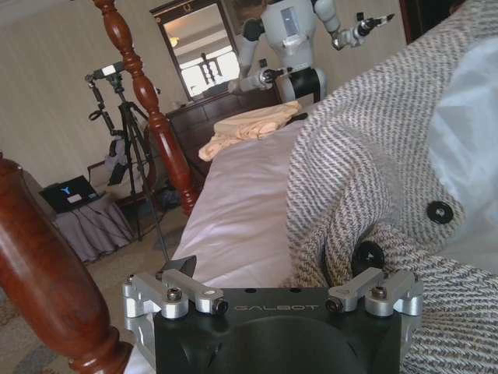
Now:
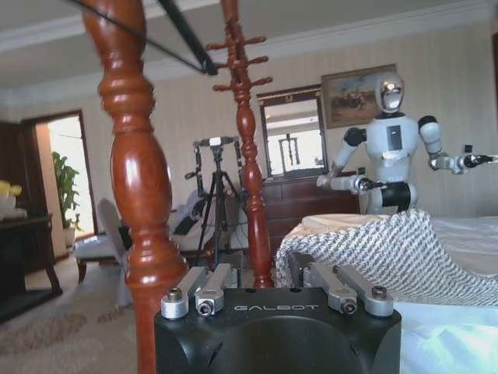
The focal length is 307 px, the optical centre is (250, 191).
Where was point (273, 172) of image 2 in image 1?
[193, 95]
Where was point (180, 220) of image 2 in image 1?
[111, 170]
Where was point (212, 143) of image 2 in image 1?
[106, 73]
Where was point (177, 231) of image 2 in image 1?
[111, 182]
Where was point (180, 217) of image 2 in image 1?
[111, 167]
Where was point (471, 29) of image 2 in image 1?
out of view
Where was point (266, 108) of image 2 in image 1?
[166, 26]
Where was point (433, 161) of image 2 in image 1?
[336, 41]
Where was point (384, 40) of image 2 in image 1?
out of view
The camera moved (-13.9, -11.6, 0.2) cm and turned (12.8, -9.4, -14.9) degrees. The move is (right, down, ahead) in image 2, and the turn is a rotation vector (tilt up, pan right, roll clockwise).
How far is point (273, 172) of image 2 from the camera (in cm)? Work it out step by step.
Same point in image 1: (193, 95)
Lens distortion: small
Without the rotation = (193, 95) rotated by (-12.8, 9.4, 14.9) degrees = (261, 162)
Disparity in x = 261 - 273 = -12 px
Pixels from centre = 261 - 250 = 11 px
Depth = (focal length × move right - pixels from centre × move ahead) / disparity = (307 × (-13.9) - 11 × 0.2) / (-12) = (-4267.3 - 2.2) / (-12) = -4269.5 / (-12) = 355.8 cm
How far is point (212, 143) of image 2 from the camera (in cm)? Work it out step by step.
Same point in image 1: (106, 73)
Lens distortion: small
Without the rotation = (106, 73) rotated by (-12.8, 9.4, 14.9) degrees = (192, 127)
Disparity in x = 192 - 212 = -20 px
Pixels from centre = 192 - 250 = -58 px
Depth = (focal length × move right - pixels from centre × move ahead) / disparity = (307 × (-13.9) - (-58) × 0.2) / (-20) = (-4267.3 - (-11.6)) / (-20) = -4255.7 / (-20) = 212.8 cm
